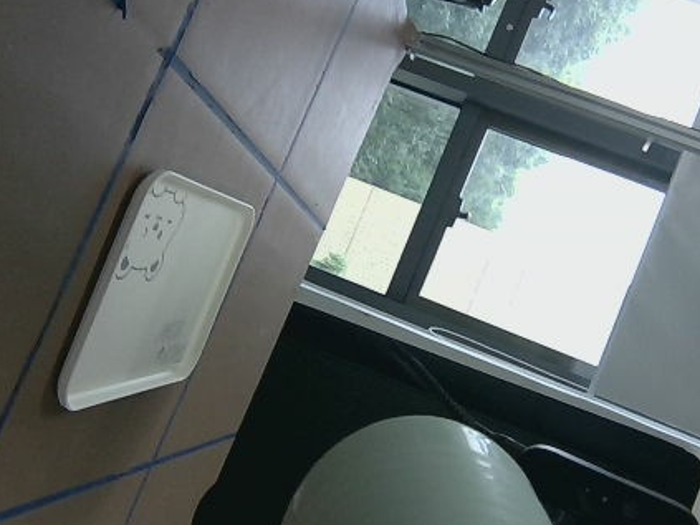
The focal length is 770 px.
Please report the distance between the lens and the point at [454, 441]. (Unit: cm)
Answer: 16.6 centimetres.
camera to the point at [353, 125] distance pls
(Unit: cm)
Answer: 129.4 centimetres.
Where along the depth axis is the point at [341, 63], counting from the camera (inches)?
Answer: 42.7 inches.
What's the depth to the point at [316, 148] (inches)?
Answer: 44.5 inches.
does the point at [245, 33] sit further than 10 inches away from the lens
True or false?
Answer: True.
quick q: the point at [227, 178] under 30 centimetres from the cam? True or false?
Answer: False.
